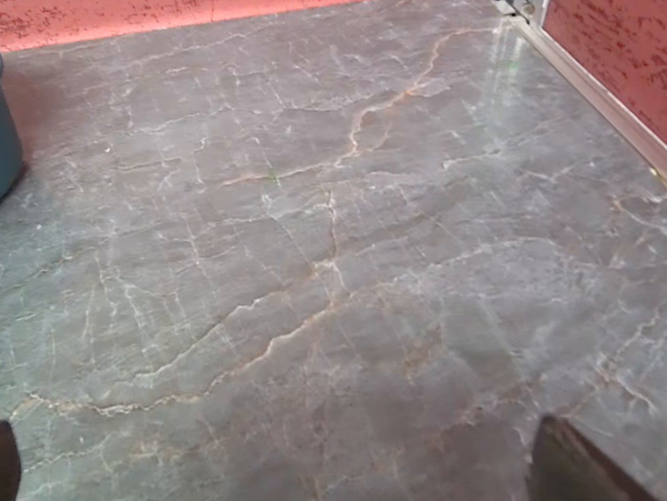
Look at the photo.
Prompt: In this picture, how far from the camera is the spot at [367, 276]? In metres, please. Return JSON.
Response: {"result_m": 0.247}

Prompt: In this picture, how far from the camera is the spot at [307, 137]? In metres, please. Return JSON.
Response: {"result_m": 0.306}

Prompt: In this picture, how far from the camera is the spot at [324, 123]? In metres, please. Return JSON.
Response: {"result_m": 0.315}

